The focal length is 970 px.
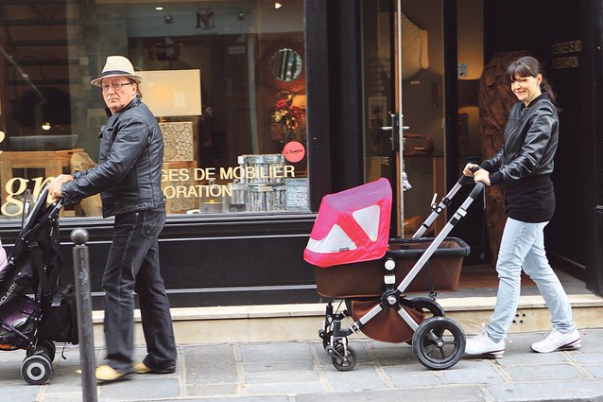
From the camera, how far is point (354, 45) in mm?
7583

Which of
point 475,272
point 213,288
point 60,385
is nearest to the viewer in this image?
point 60,385

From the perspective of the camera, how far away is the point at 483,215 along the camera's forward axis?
9470 millimetres

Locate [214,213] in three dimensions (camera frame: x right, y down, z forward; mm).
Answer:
(-678, 95, 7532)

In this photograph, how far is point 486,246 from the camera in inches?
371

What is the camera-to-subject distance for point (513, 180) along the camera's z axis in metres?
6.43

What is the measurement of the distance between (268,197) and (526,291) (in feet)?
7.25

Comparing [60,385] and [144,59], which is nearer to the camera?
[60,385]

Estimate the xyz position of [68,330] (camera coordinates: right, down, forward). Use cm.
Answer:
(-148, 82, 613)

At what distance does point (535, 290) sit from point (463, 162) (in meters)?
2.01

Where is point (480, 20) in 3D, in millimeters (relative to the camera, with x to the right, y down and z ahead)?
(1746, -1764, 9595)

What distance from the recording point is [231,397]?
5.80m

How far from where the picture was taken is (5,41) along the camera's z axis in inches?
296

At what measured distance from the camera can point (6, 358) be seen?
683 cm

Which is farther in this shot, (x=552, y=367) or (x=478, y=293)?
(x=478, y=293)

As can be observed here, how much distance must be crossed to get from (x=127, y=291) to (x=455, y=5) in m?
4.81

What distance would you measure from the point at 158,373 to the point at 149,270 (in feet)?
2.23

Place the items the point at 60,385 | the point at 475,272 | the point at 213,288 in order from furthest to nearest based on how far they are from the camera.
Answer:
the point at 475,272
the point at 213,288
the point at 60,385

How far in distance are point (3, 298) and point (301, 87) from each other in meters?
2.83

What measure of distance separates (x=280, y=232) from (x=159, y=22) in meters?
1.90

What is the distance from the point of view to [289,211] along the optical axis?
753cm

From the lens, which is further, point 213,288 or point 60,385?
point 213,288

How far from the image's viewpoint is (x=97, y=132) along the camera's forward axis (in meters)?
7.61
